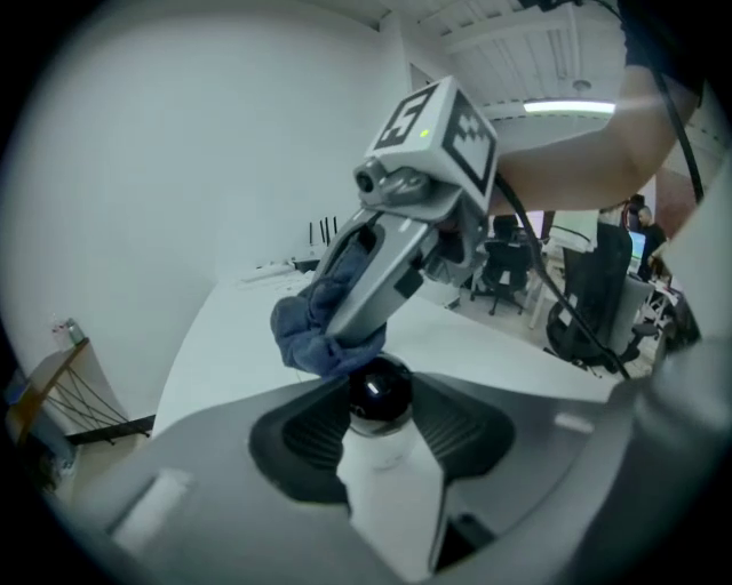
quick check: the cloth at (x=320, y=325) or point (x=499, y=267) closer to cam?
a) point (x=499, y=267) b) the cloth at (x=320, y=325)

b

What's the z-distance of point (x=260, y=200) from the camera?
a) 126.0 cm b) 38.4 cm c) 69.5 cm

c

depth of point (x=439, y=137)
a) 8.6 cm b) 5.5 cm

a

